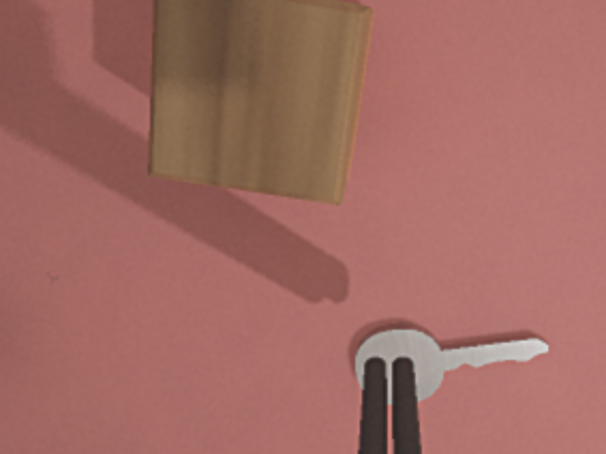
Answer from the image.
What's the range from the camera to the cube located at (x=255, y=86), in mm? The cube located at (x=255, y=86) has a depth from the camera of 77 millimeters.
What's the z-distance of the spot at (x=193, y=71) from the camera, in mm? The spot at (x=193, y=71) lies at roughly 78 millimeters from the camera.
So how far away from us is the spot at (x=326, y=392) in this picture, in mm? The camera sees the spot at (x=326, y=392) at a depth of 140 millimeters.
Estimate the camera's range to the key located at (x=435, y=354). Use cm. Seen from the camera, the key located at (x=435, y=354) lies at a depth of 12.6 centimeters.
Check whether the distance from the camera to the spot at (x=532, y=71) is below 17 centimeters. yep
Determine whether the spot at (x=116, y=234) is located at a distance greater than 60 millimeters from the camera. yep
